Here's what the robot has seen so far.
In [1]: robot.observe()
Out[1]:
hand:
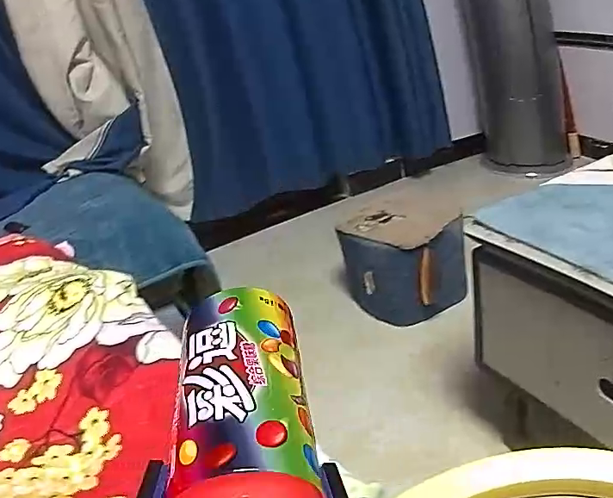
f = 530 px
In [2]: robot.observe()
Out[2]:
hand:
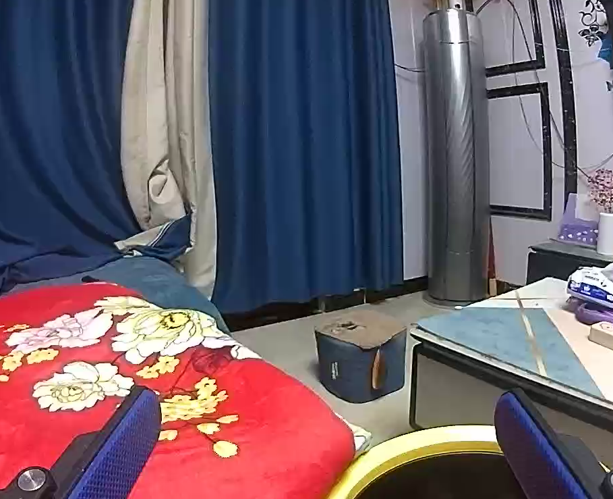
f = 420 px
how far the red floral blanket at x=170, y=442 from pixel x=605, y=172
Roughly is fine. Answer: The distance of the red floral blanket at x=170, y=442 from pixel x=605, y=172 is about 87 inches.
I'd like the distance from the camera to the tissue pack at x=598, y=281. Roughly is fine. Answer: The camera depth at the tissue pack at x=598, y=281 is 33 inches.
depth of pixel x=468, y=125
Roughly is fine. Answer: Along the camera's viewing axis, pixel x=468, y=125 is 86 inches out.
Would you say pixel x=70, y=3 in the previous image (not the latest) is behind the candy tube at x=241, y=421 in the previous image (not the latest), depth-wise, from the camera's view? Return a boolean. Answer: True
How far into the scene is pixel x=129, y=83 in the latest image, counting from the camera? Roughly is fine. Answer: Relative to the camera, pixel x=129, y=83 in the latest image sits at a depth of 63 inches.
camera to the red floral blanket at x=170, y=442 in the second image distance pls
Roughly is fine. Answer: From the lens, the red floral blanket at x=170, y=442 in the second image is about 10 inches away.
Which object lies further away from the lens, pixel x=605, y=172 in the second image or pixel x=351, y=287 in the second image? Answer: Given pixel x=605, y=172 in the second image and pixel x=351, y=287 in the second image, the farther one from the lens is pixel x=351, y=287 in the second image.
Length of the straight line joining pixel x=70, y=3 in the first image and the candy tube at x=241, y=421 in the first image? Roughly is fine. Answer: Measured in 3D, the distance from pixel x=70, y=3 in the first image to the candy tube at x=241, y=421 in the first image is 68 inches.
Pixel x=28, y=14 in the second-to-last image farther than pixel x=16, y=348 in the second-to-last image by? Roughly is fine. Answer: Along the depth axis, pixel x=28, y=14 in the second-to-last image lies beyond pixel x=16, y=348 in the second-to-last image by 40 inches.
